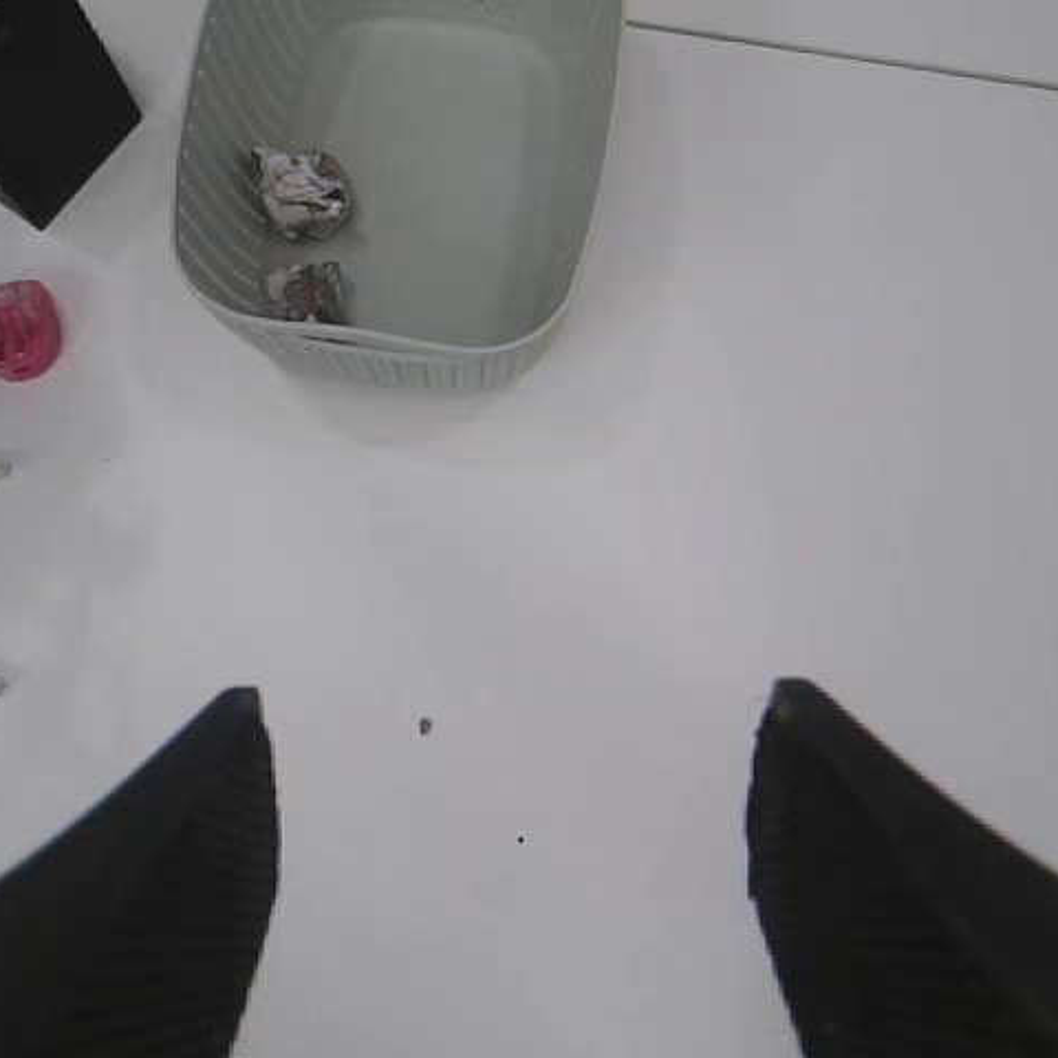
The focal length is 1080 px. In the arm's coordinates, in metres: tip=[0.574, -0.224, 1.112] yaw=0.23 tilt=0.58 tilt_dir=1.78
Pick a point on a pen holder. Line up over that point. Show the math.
Pen holder: pixel (9, 89)
Where the gripper would land: (485, 667)
Gap right in the picture ≈ -0.181 m
Gap up in the picture ≈ 0.222 m
Picture right, in the arm's axes = (cos(yaw), sin(yaw)) = (cos(0.23), sin(0.23)) = (0.974, 0.228)
Picture up, in the arm's axes = (-sin(yaw), cos(yaw)) = (-0.228, 0.974)
Move = gap right × picture right + gap up × picture up = -0.181 × (0.974, 0.228) + 0.222 × (-0.228, 0.974) = (-0.227, 0.175) m
Goal = tip + move = (0.574, -0.224) + (-0.227, 0.175) = (0.347, -0.049) m
Length of the move = √((-0.227)² + 0.175²) = 0.287 m
Lined up before the move (within 0.02 m)? 0.287 ≥ 0.02, so no
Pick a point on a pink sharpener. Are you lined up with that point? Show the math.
Pink sharpener: pixel (9, 325)
Where the gripper would land: (485, 667)
Gap right in the picture ≈ -0.200 m
Gap up in the picture ≈ 0.145 m
Picture right, in the arm's axes = (cos(yaw), sin(yaw)) = (cos(0.23), sin(0.23)) = (0.974, 0.228)
Picture up, in the arm's axes = (-sin(yaw), cos(yaw)) = (-0.228, 0.974)
Move = gap right × picture right + gap up × picture up = -0.200 × (0.974, 0.228) + 0.145 × (-0.228, 0.974) = (-0.228, 0.096) m
Goal = tip + move = (0.574, -0.224) + (-0.228, 0.096) = (0.346, -0.128) m
Length of the move = √((-0.228)² + 0.096²) = 0.247 m
Lined up (within 0.02 m)? 0.247 ≥ 0.02, so no
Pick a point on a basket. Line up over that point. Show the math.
Basket: pixel (463, 111)
Where the gripper would land: (485, 667)
Gap right in the picture ≈ -0.008 m
Gap up in the picture ≈ 0.254 m
Picture right, in the arm's axes = (cos(yaw), sin(yaw)) = (cos(0.23), sin(0.23)) = (0.974, 0.228)
Picture up, in the arm's axes = (-sin(yaw), cos(yaw)) = (-0.228, 0.974)
Move = gap right × picture right + gap up × picture up = -0.008 × (0.974, 0.228) + 0.254 × (-0.228, 0.974) = (-0.066, 0.246) m
Goal = tip + move = (0.574, -0.224) + (-0.066, 0.246) = (0.508, 0.022) m
Length of the move = √((-0.066)² + 0.246²) = 0.255 m
Lined up before the move (within 0.02 m)? 0.255 ≥ 0.02, so no
